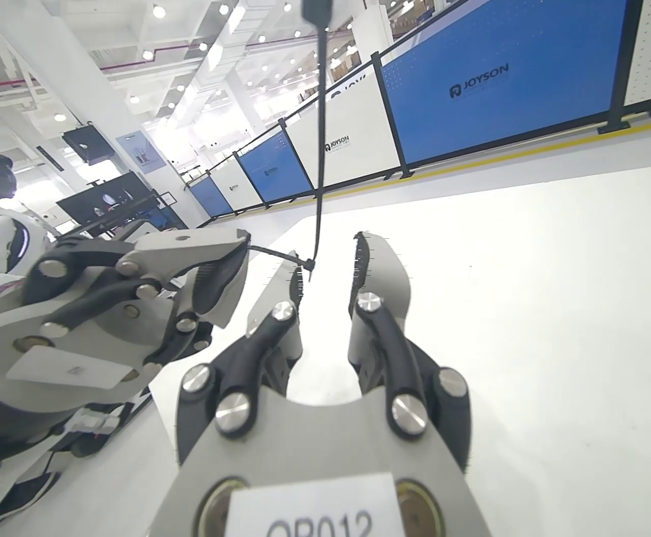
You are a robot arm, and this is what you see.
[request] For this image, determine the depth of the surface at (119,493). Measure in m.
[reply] 1.034 m
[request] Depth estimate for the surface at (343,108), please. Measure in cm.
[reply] 224.1 cm
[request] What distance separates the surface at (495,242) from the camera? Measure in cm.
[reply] 31.7 cm
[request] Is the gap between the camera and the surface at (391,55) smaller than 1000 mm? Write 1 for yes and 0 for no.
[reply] 0
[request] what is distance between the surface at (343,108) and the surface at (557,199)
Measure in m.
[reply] 2.363 m
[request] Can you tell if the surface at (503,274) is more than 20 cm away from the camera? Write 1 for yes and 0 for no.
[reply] 1
